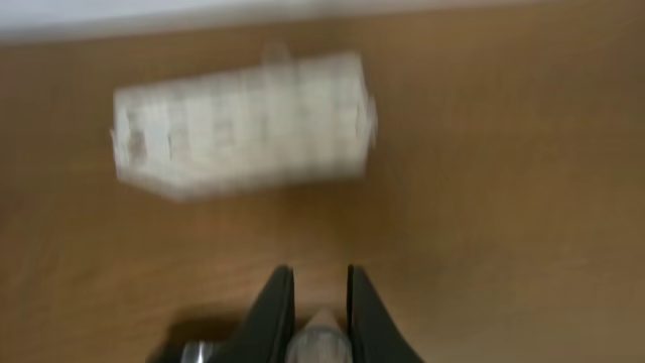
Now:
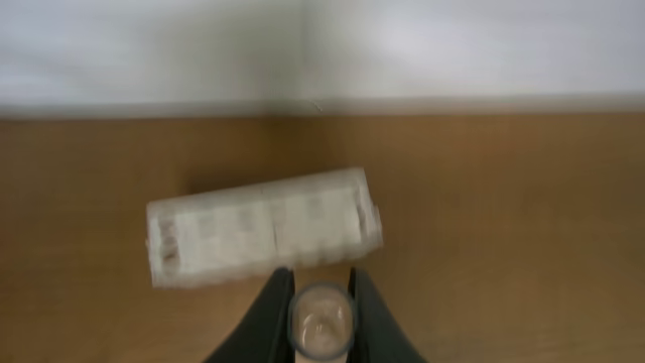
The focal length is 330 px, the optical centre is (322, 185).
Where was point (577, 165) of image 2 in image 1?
[591, 76]
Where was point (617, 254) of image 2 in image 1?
[635, 167]
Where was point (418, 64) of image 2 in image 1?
out of view
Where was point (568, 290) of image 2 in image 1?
[578, 206]
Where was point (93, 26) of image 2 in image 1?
out of view
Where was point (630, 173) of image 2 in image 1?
out of view
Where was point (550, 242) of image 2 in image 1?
[558, 157]
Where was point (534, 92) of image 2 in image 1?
out of view
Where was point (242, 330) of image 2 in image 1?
on the gripper
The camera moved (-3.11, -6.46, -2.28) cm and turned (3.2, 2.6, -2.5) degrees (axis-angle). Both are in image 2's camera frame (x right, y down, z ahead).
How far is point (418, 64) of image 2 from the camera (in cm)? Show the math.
Same point in image 1: out of view, so can't triangulate
Depth by eye ≈ 30.1 cm
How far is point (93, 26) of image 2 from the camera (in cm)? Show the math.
Same point in image 1: out of view, so can't triangulate
Depth by eye ≈ 24.9 cm
